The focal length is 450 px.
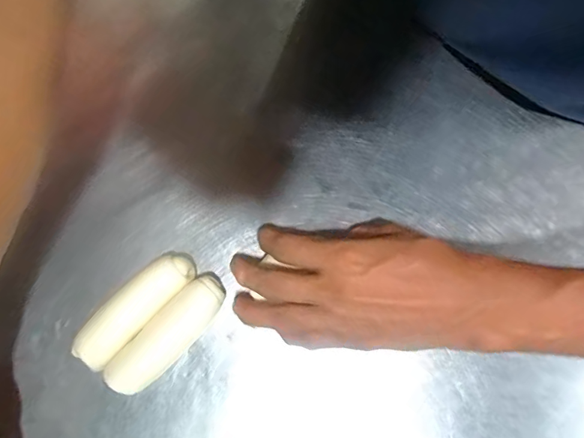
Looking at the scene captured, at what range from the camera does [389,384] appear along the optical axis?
1.128 ft

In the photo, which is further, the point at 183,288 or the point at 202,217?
the point at 202,217

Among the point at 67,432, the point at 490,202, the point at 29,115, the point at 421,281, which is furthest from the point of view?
the point at 490,202

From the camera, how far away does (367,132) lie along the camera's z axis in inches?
15.52

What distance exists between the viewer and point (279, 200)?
1.248ft

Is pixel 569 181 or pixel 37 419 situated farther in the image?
pixel 569 181

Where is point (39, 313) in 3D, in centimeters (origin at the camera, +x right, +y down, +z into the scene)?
(-20.2, 7.6, 35.7)

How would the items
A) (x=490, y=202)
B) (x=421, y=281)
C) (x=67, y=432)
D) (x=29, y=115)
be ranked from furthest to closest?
(x=490, y=202) → (x=67, y=432) → (x=421, y=281) → (x=29, y=115)

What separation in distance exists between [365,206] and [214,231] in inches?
5.12

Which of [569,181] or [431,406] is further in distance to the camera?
[569,181]

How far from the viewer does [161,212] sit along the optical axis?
0.381 metres

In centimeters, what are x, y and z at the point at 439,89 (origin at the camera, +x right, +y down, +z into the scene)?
(13.2, -11.6, 40.0)

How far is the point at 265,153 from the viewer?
39.1 cm

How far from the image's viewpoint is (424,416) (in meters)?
0.335

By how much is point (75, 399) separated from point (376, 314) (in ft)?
0.783

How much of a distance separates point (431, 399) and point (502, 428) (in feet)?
0.180

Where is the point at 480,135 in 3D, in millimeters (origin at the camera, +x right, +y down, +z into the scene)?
(168, -74, 397)

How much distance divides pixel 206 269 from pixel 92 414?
0.450ft

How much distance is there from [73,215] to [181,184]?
9.5 cm

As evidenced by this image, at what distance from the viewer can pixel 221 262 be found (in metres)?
0.369

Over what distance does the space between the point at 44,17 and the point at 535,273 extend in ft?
0.929

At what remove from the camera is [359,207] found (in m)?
0.380

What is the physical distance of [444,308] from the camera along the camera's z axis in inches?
10.50
